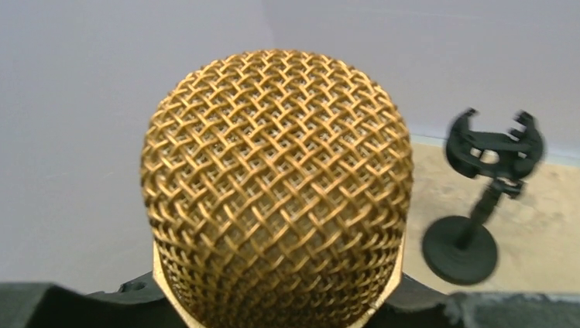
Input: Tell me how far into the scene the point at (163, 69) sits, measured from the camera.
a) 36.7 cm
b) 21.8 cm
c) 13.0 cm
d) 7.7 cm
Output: a
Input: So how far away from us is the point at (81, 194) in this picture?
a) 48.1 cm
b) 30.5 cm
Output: b
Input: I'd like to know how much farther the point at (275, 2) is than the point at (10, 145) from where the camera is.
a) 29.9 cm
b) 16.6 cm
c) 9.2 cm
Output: a
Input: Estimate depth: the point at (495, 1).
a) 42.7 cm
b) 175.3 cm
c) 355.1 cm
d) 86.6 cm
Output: a
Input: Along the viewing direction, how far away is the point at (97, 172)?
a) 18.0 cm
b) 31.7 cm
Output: b
